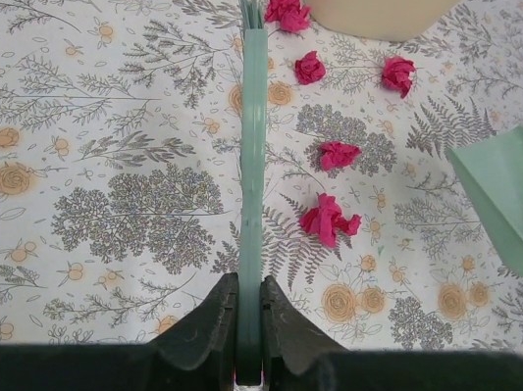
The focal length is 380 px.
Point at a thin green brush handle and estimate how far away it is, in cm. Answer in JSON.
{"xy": [255, 47], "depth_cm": 15.1}
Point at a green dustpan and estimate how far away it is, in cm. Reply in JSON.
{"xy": [512, 180], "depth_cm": 34.2}
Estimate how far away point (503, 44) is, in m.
0.562
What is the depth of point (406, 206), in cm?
44.7
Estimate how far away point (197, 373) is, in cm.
5.5
